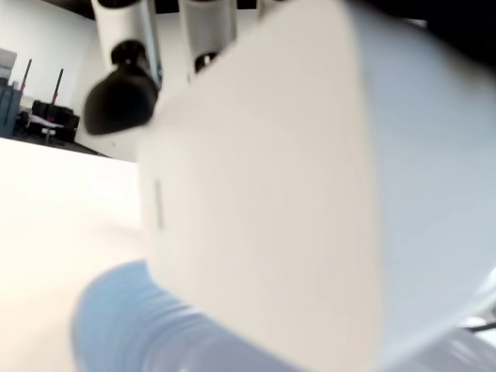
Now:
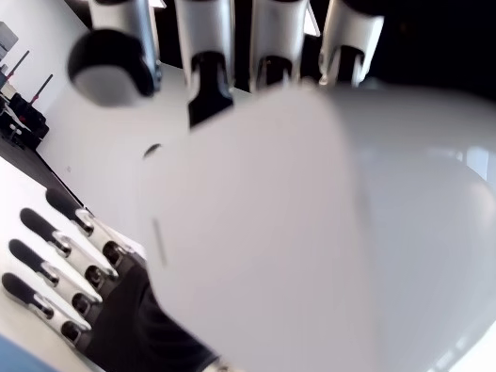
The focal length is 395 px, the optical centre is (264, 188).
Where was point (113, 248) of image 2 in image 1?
moved
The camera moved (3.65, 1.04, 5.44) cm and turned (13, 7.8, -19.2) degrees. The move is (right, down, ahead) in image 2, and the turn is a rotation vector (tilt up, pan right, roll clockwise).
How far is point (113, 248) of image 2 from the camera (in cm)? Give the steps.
Same point in image 1: it moved, so can't triangulate
Estimated depth ~ 17.3 cm
